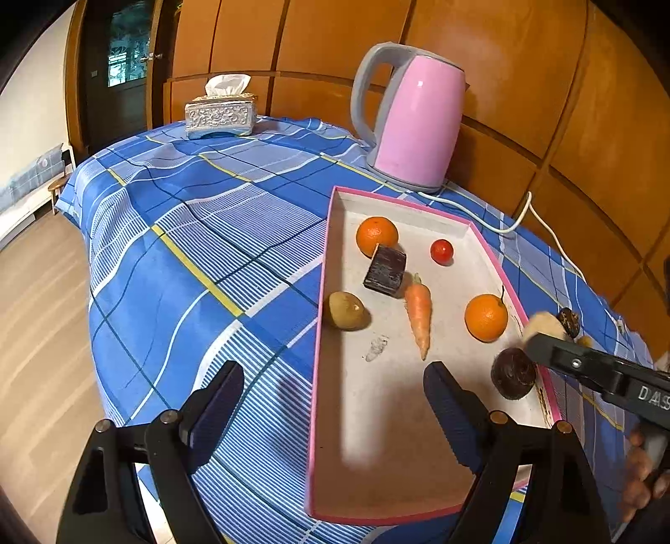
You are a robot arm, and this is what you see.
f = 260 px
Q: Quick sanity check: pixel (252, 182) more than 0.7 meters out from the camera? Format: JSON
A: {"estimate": false}
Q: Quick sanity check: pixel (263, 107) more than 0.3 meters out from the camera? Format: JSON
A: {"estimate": true}
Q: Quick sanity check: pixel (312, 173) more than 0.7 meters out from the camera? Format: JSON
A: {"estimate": false}
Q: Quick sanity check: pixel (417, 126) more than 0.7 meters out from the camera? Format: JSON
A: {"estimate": false}
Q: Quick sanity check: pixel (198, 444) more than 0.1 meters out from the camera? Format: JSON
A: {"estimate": false}
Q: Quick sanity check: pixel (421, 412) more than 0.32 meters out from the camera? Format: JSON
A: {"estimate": false}
